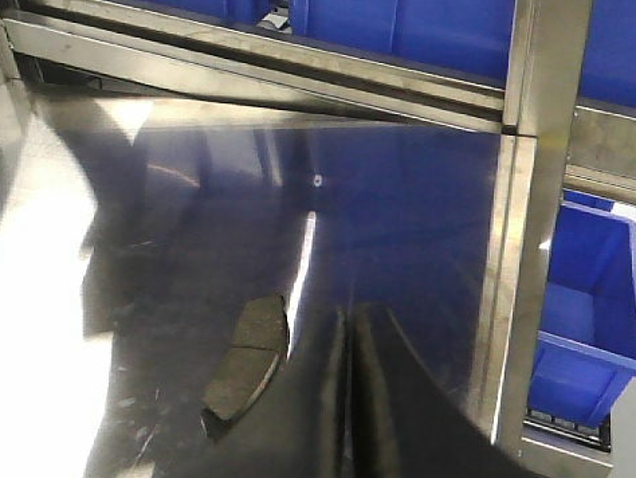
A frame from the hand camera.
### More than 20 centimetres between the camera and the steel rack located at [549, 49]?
yes

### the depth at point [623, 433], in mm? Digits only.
1293

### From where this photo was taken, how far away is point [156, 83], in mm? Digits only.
750

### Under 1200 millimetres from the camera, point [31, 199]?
yes

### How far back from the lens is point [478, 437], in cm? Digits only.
7.8

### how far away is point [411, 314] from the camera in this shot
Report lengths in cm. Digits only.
45.9

